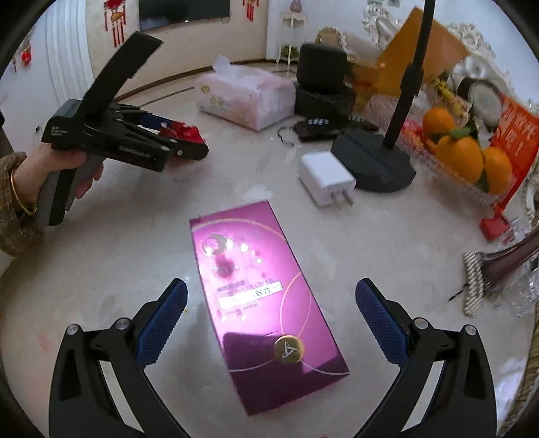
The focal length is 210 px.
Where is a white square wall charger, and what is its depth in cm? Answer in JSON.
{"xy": [326, 178], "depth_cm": 16.7}
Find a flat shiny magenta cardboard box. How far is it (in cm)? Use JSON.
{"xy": [265, 310], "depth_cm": 10.1}
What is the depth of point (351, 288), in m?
0.139
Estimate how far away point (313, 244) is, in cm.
16.0
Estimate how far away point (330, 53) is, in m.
0.223
